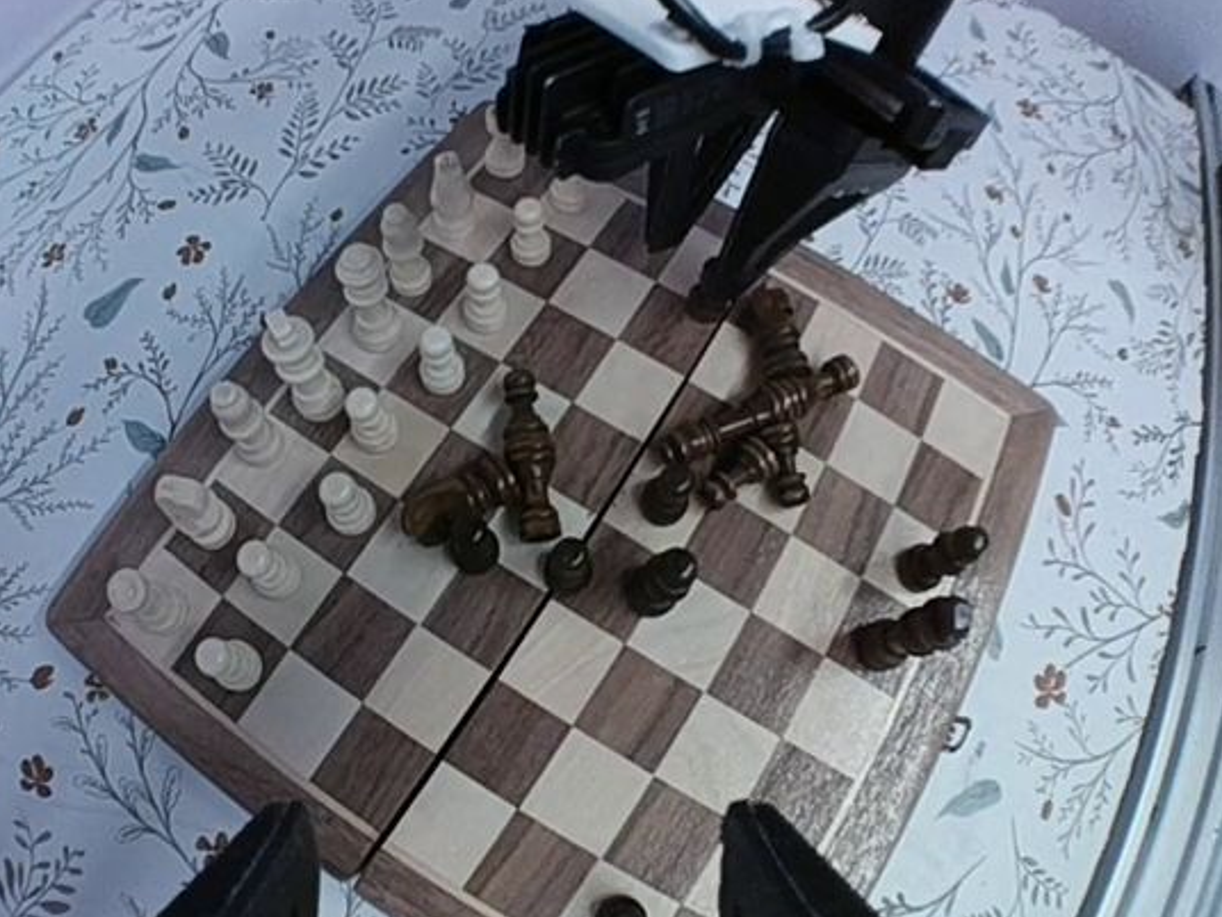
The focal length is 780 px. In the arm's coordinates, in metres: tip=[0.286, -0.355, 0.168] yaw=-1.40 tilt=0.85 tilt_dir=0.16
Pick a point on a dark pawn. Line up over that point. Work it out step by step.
Dark pawn: pixel (662, 580)
Spot straight below the gripper: (516, 798)
Offset right in the image ≈ 0.042 m
Offset up in the image ≈ 0.062 m
Image right, in the arm's axes = (cos(yaw), sin(yaw)) = (cos(-1.40), sin(-1.40)) = (0.170, -0.985)
Image up, in the arm's axes = (-sin(yaw), cos(yaw)) = (0.985, 0.170)
Move = offset right · image right + offset up · image up = 0.042 · (0.170, -0.985) + 0.062 · (0.985, 0.170) = (0.068, -0.031) m
New position = tip + move = (0.286, -0.355) + (0.068, -0.031) = (0.354, -0.386) m
Distance to move = √(0.068² + (-0.031)²) = 0.075 m
Lined up before the move (within 0.02 m)? 0.075 ≥ 0.02, so no
